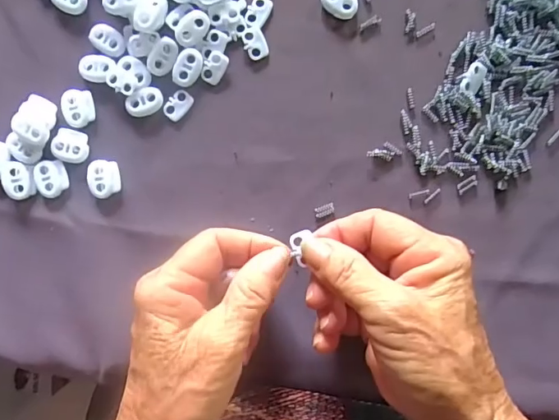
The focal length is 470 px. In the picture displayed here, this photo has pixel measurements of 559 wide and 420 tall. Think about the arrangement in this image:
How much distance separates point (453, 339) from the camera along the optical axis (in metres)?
0.205

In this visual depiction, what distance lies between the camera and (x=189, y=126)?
28.2 centimetres

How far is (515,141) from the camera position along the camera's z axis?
0.900 feet

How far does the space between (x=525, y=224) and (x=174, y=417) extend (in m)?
0.221

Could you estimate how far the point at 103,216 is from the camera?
283mm

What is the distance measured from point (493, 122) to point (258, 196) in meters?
0.143

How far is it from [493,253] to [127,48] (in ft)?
0.817

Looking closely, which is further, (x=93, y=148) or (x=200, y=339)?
(x=93, y=148)

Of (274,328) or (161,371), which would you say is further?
(274,328)

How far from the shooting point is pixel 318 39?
0.281 m

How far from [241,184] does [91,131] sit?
0.317 ft

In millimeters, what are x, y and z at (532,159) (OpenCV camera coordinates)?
(148, -30, 278)

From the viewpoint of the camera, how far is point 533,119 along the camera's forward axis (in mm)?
275

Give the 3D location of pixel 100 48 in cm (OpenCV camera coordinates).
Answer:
(-10.7, -9.6, 27.8)

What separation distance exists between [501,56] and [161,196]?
0.216 metres

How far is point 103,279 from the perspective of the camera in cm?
28.3

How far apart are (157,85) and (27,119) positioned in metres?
0.079

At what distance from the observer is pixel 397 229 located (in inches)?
9.13

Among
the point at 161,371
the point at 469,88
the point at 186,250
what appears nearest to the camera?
the point at 161,371

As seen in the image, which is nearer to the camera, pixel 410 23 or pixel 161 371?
pixel 161 371

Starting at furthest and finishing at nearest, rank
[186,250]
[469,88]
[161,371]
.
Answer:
[469,88] > [186,250] > [161,371]

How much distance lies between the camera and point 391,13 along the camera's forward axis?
0.916ft

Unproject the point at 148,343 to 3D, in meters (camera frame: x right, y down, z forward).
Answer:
(-0.060, 0.061, 0.211)
